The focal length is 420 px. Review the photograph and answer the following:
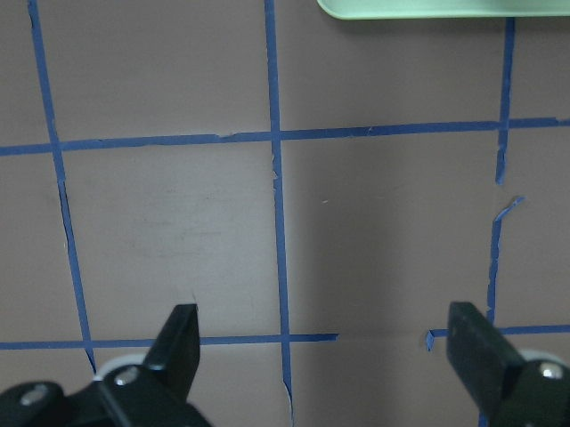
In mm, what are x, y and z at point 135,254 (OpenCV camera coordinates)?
(-178, 49, 473)

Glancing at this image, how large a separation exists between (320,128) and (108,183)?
23.8 cm

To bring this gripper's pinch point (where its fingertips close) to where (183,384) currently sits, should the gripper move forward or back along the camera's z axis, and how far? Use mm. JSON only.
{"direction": "back", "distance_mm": 36}

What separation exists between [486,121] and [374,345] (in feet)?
0.920

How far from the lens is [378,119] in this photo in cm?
43.5

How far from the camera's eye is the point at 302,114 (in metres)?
0.435

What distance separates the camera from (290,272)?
474mm

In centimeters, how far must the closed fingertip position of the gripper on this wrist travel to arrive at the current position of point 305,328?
34.5

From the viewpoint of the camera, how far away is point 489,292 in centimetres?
47.6

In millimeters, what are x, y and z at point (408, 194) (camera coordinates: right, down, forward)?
(126, -19, 453)

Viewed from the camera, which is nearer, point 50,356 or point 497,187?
point 497,187

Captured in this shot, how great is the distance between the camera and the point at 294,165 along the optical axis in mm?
447

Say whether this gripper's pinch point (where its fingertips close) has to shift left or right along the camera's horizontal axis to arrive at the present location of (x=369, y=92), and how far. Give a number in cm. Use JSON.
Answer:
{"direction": "right", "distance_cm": 6.8}

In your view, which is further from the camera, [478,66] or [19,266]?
[19,266]

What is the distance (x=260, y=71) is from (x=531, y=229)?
0.340 metres

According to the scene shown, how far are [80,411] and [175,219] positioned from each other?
37.8 centimetres

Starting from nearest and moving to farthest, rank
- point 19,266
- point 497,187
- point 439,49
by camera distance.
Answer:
point 439,49
point 497,187
point 19,266

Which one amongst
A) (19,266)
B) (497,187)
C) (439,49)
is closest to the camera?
(439,49)

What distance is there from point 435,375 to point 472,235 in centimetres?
17.8

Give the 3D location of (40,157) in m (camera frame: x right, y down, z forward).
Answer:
(-0.273, -0.059, 0.450)

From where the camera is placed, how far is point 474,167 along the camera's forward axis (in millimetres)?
445

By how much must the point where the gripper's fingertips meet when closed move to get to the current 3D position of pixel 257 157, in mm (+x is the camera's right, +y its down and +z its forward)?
(-48, -97, 287)

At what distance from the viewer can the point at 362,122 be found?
43.6cm

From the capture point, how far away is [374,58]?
422 mm

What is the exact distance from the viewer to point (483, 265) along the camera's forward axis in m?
0.469

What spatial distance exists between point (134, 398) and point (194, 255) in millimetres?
389
